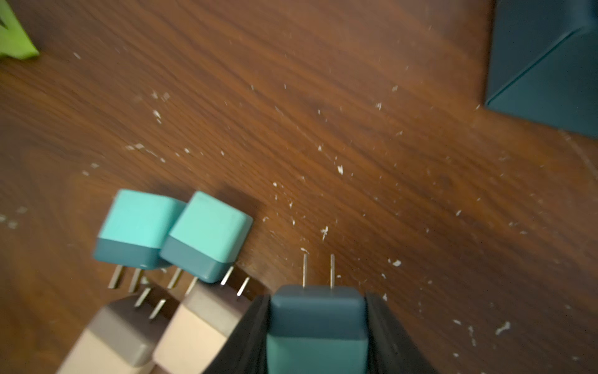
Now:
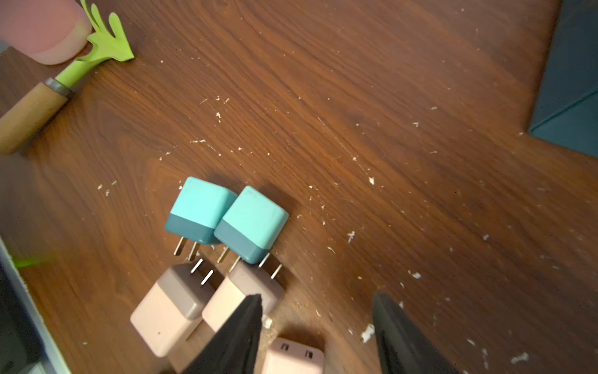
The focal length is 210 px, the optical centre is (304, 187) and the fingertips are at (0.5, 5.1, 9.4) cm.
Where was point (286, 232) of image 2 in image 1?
[252, 239]
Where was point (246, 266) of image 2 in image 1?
[204, 287]
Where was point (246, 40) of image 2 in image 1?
[183, 28]
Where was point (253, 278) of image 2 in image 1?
[215, 299]
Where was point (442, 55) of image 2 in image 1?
[396, 34]
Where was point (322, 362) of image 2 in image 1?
out of view
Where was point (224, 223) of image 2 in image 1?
[171, 240]
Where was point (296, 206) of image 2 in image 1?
[260, 208]
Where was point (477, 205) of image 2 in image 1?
[447, 181]
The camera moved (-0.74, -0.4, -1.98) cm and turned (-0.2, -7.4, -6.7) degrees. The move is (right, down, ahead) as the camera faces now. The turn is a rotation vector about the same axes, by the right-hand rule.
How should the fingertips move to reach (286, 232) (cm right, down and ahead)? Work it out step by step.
In image 1: (252, 239)
Lens distortion: small
Without the rotation = (252, 239) rotated by (0.2, 7.4, 6.7) degrees = (275, 232)
Parallax in x = 275 - 286 = -11 px
Pixels from centre = 275 - 304 = -29 px
Depth = (focal length * move right - pixels from centre * move ahead) / parallax = (210 * (-0.74) - (-29) * (-1.98)) / (-11) = (-155.4 - 57.42) / (-11) = -212.82 / (-11) = 19.3 cm
Right of the camera ~ -1.7 cm
Down from the camera ~ 3.8 cm
From the fingertips = (right, down, depth) - fingertips = (-1.7, 3.8, 19.3) - (0.5, 5.1, 9.4) = (-2.2, -1.3, 9.9) cm
Would the fingertips close on that exact spot? no
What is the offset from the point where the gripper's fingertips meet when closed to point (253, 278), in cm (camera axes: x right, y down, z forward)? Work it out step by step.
In image 1: (215, 299)
Lens distortion: small
Without the rotation = (215, 299) rotated by (0.2, 7.4, 6.7) degrees = (234, 284)
Parallax in x = 234 - 253 = -19 px
Pixels from centre = 234 - 304 = -70 px
Depth = (focal length * move right - pixels from centre * move ahead) / parallax = (210 * (-0.74) - (-70) * (-1.98)) / (-19) = (-155.4 - 138.6) / (-19) = -294 / (-19) = 15.5 cm
Right of the camera ~ -3.8 cm
Down from the camera ~ 6.2 cm
From the fingertips = (right, down, depth) - fingertips = (-3.8, 6.2, 15.5) - (0.5, 5.1, 9.4) = (-4.3, 1.1, 6.1) cm
Would the fingertips close on that exact spot? no
